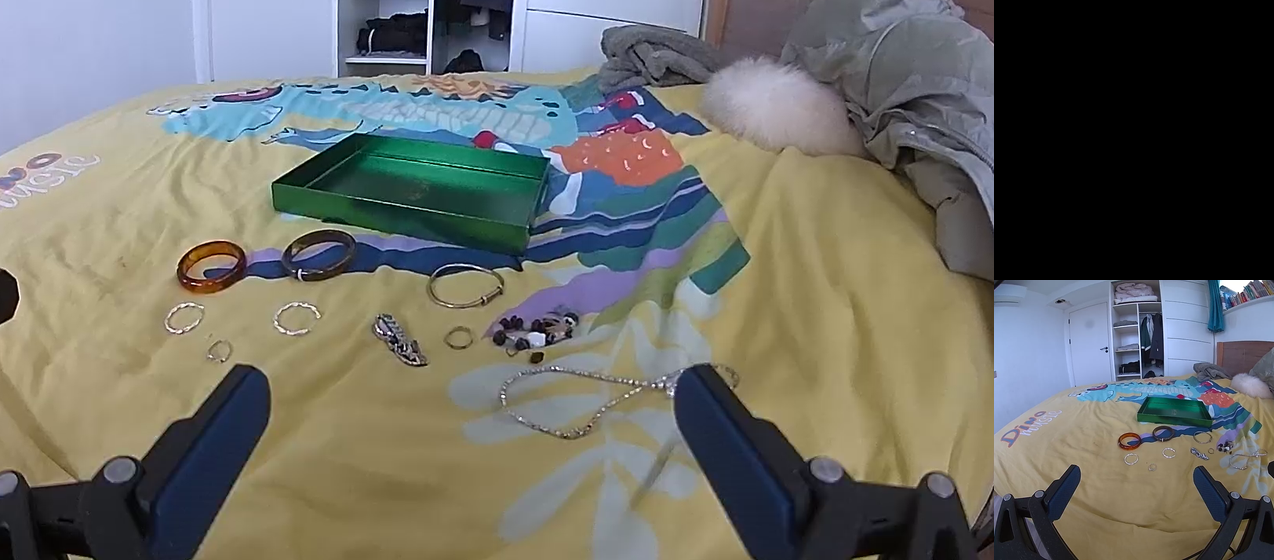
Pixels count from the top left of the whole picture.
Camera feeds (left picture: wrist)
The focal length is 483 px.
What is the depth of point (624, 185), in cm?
59.6
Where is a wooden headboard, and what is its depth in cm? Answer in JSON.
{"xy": [754, 0], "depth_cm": 109.6}
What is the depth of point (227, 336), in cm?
35.2
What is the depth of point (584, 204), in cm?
56.6
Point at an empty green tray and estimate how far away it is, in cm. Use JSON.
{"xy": [402, 221], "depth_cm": 50.3}
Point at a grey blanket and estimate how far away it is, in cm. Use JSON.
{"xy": [653, 57], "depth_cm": 94.8}
